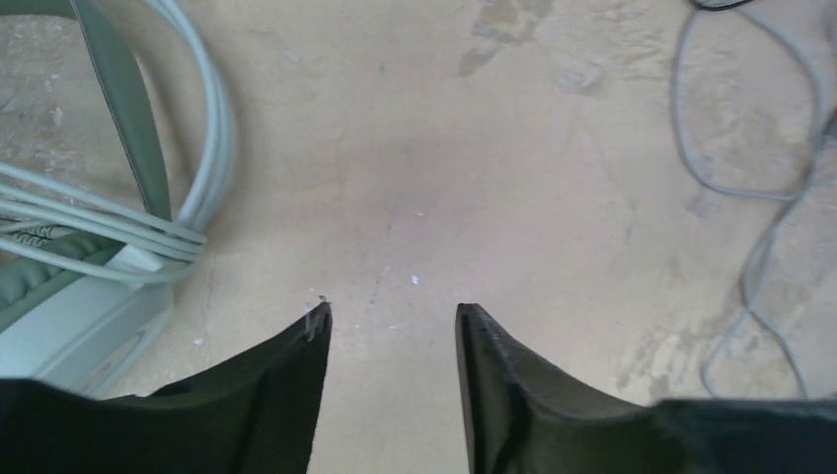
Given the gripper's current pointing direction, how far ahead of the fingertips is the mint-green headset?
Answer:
1.1 inches
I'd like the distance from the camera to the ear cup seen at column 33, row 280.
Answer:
5.8 inches
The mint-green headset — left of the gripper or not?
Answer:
yes
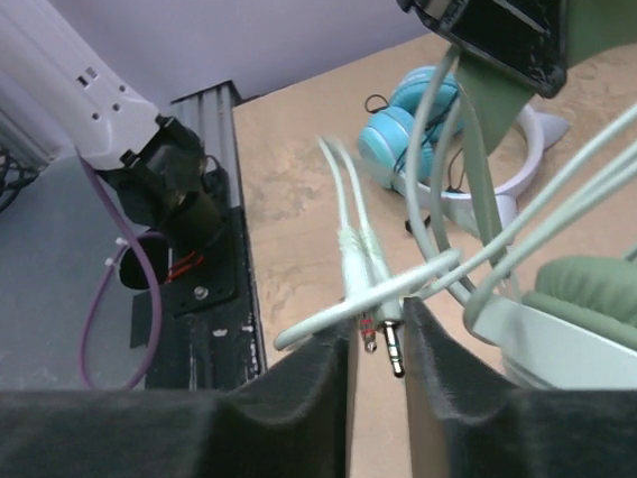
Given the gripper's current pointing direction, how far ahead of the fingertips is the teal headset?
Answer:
11.9 inches
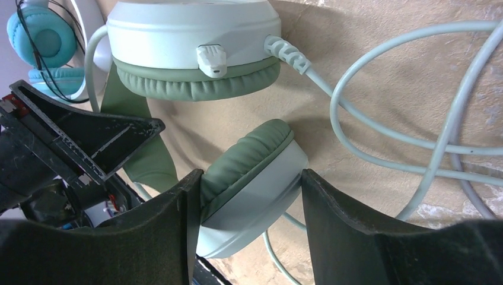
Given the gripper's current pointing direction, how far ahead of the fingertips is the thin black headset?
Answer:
9.1 inches
